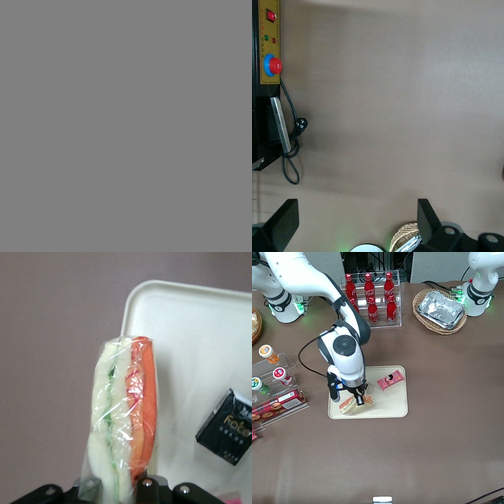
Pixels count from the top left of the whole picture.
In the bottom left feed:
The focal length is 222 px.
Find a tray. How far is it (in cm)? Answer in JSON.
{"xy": [183, 364], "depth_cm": 27.3}
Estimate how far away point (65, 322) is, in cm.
29.7
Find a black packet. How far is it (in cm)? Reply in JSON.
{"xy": [233, 425], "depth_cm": 24.0}
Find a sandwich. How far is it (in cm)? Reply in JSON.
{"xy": [122, 427], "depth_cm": 12.7}
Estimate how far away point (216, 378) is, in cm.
26.7
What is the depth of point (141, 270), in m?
0.273
